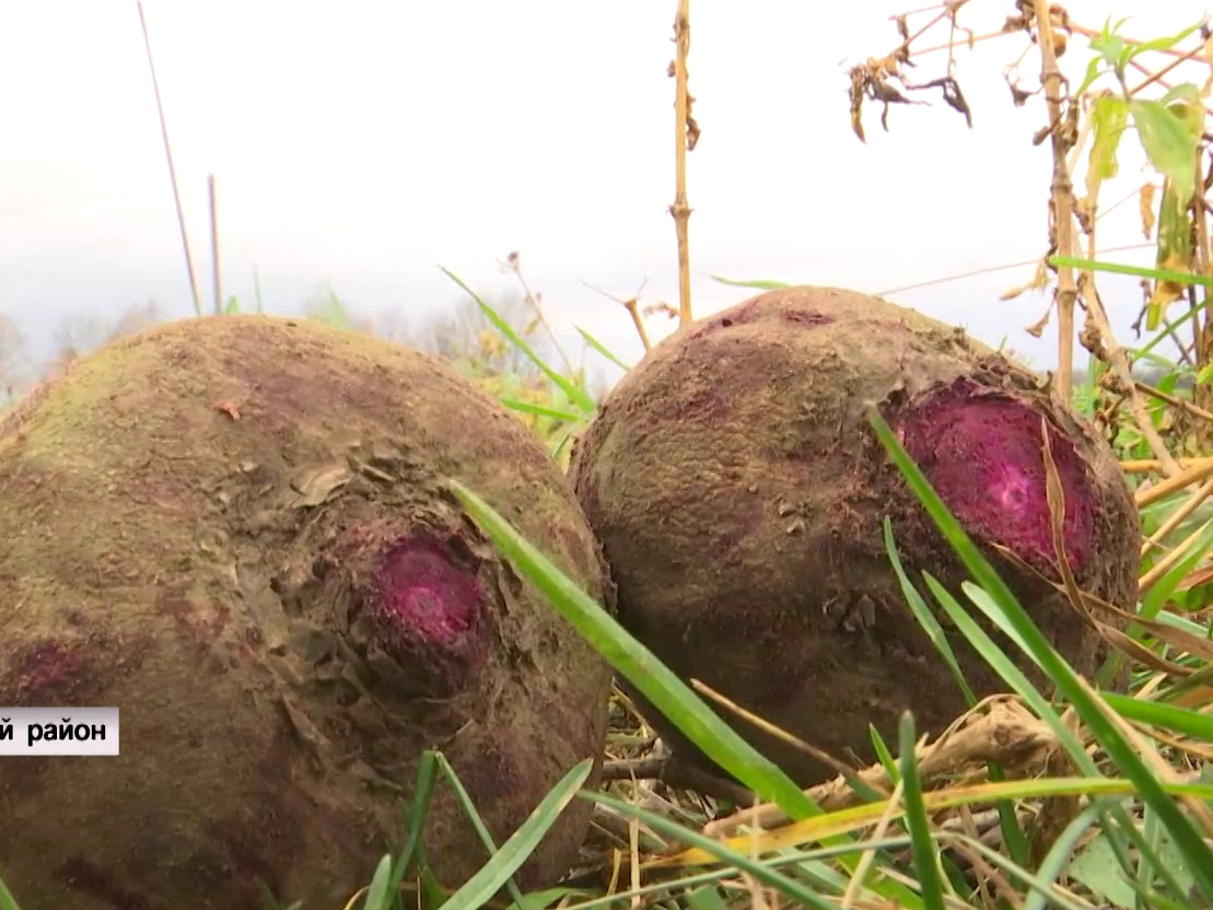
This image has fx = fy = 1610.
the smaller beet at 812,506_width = 10.9 centimeters.
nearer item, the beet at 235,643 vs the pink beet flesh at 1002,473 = The beet.
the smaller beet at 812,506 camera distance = 35.5 centimeters.
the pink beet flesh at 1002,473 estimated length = 5.2 centimeters.
